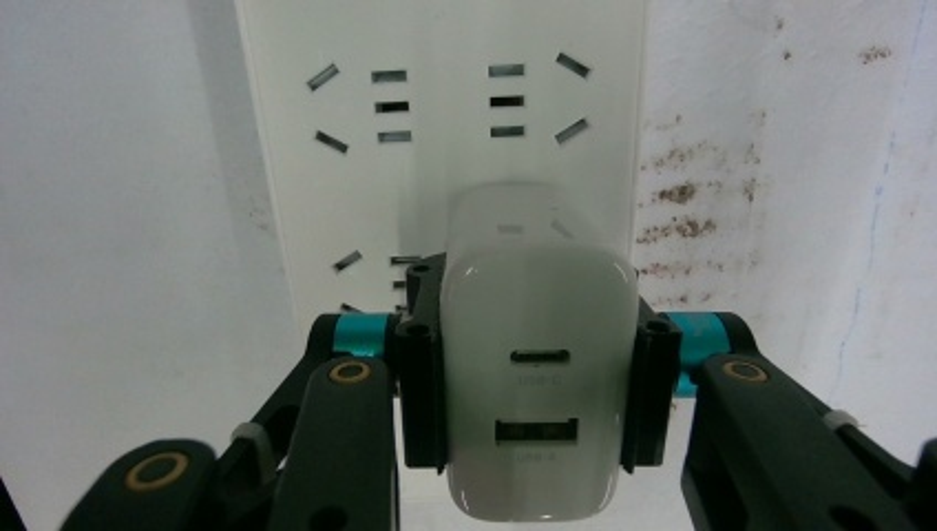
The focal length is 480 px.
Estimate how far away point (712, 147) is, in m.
0.135
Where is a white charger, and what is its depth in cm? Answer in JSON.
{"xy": [538, 304], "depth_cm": 7.2}
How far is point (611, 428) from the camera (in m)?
0.080
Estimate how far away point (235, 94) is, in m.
0.131
